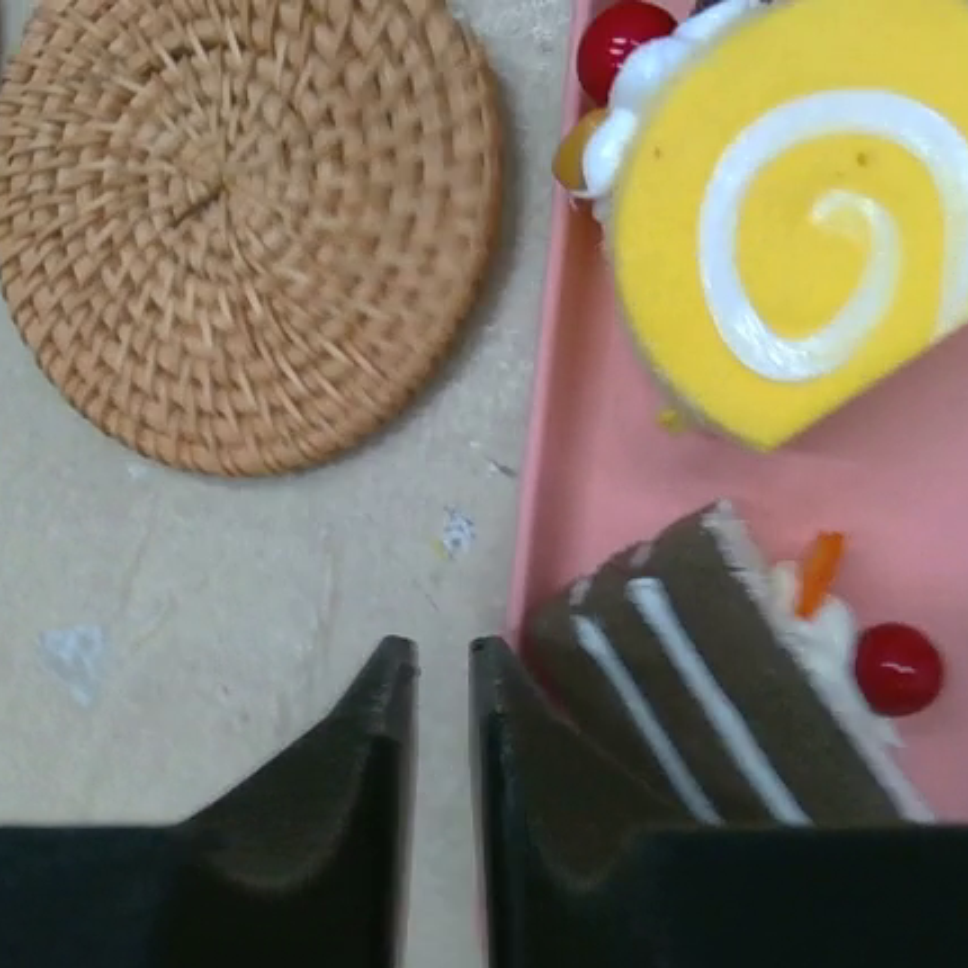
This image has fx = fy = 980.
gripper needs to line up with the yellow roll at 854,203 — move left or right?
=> right
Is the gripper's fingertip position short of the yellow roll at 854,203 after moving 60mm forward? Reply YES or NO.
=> NO
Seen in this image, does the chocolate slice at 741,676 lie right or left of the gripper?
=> right
